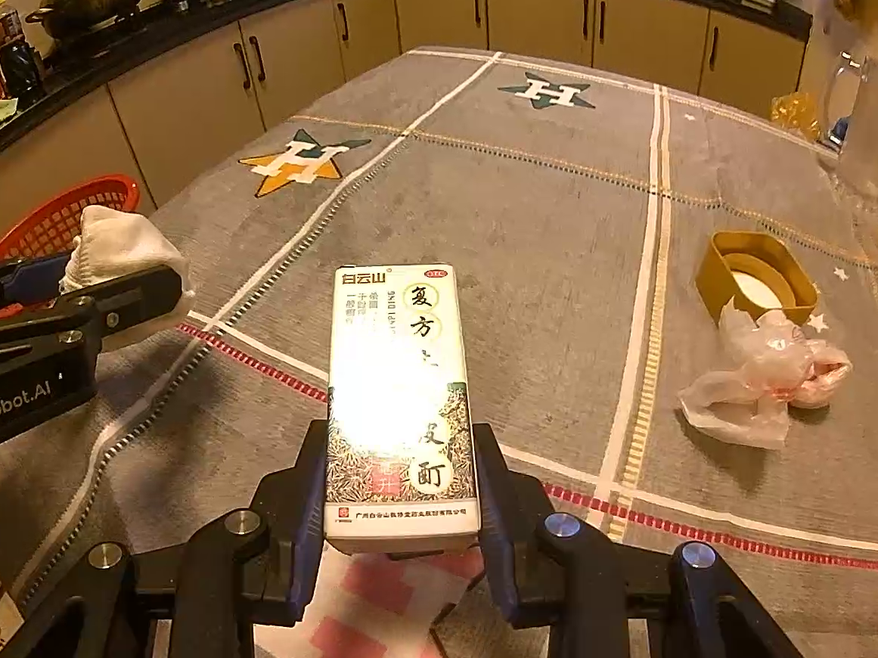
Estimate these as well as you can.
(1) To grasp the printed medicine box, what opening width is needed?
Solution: Around 1.3 in
